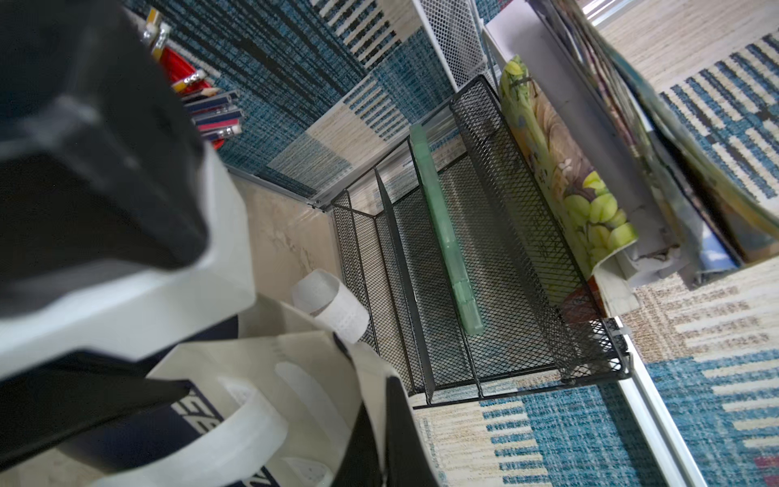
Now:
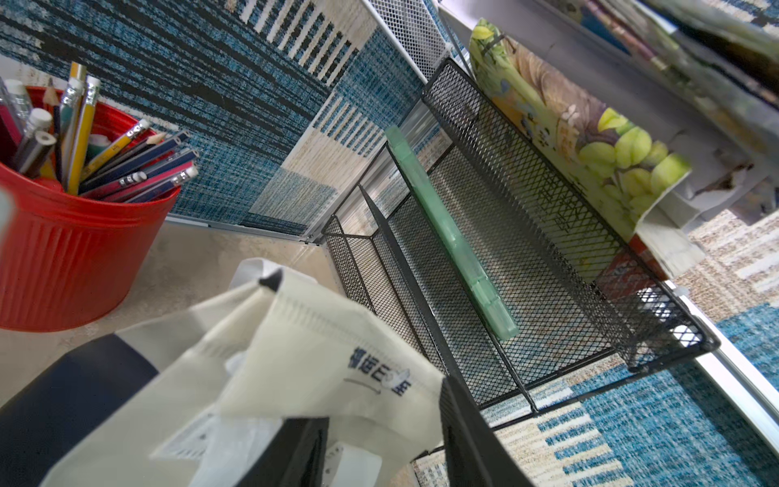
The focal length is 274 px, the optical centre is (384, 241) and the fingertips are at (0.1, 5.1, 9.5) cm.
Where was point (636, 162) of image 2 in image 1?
[602, 221]
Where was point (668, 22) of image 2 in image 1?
[648, 122]
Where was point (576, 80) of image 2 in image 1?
[577, 139]
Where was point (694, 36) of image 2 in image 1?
[662, 140]
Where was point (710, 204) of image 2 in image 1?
[650, 268]
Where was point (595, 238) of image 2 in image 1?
[563, 270]
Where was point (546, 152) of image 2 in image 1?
[542, 188]
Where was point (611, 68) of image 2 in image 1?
[607, 137]
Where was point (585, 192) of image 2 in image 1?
[564, 230]
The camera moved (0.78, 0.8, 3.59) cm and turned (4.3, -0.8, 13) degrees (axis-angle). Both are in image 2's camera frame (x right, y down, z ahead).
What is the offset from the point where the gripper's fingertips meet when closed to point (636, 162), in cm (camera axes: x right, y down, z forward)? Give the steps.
Match in image 1: (602, 221)
Lens distortion: small
With the camera's turn undone = (602, 221) rotated by (-4.3, 0.8, -13) degrees = (598, 192)
Parallax in x = 598 − 636 = -38 px
Pixels from centre = 598 − 384 = 214 px
Depth = (focal length × move right − pixels from centre × move ahead) ÷ parallax = (274 × 0.78 − 214 × 3.59) ÷ (-38) = (213.72 − 768.26) ÷ (-38) = -554.54 ÷ (-38) = 14.6 cm
Right of the camera ≈ 13.4 cm
Down from the camera ≈ -3.9 cm
Offset = (right, down, depth) − fingertips = (13.4, -3.9, 14.6) − (0.1, 5.1, 9.5) = (13.3, -9.0, 5.1) cm
If I closed now, would that point be between the fingertips? no
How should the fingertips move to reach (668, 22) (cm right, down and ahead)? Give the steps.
Match in image 1: (648, 122)
Lens distortion: small
With the camera's turn undone = (648, 122) rotated by (-4.3, 0.8, -13) degrees = (615, 90)
Parallax in y = 90 − 22 = 68 px
Pixels from centre = 90 − 241 = -151 px
Depth = (focal length × move down − pixels from centre × move ahead) ÷ parallax = (274 × 0.8 − (-151) × 3.59) ÷ 68 = (219.2 − (-542.09)) ÷ 68 = 761.29 ÷ 68 = 11.2 cm
Right of the camera ≈ 11.6 cm
Down from the camera ≈ -8.3 cm
Offset = (right, down, depth) − fingertips = (11.6, -8.3, 11.2) − (0.1, 5.1, 9.5) = (11.5, -13.4, 1.7) cm
If I closed now, would that point be between the fingertips? no
